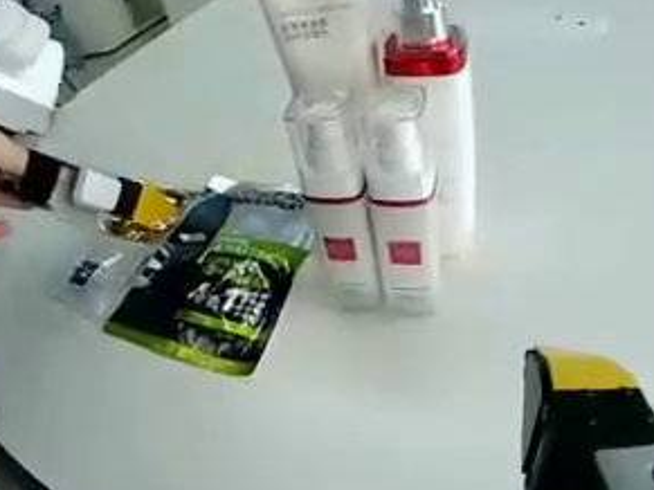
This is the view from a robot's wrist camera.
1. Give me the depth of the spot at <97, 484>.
203 mm, roughly.
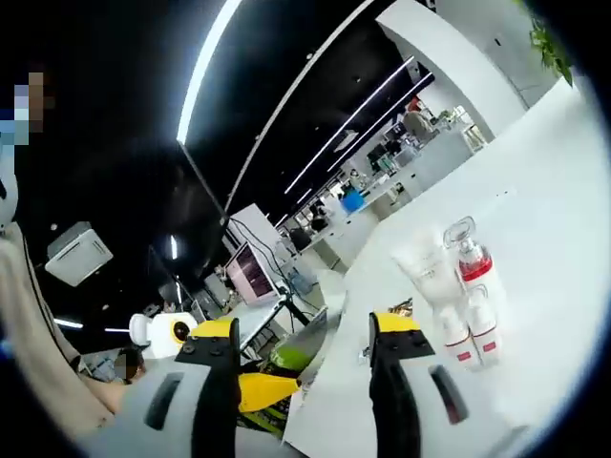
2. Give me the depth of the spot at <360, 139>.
5082 mm, roughly.
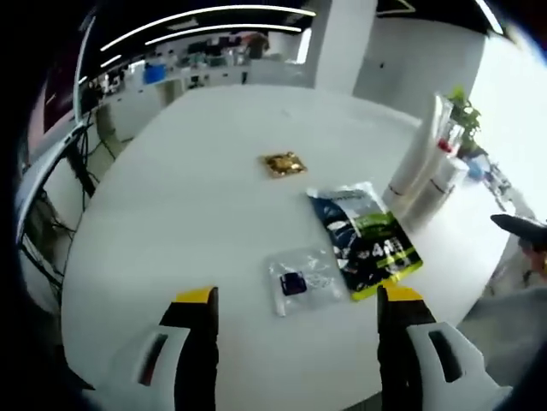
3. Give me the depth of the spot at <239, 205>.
218 mm, roughly.
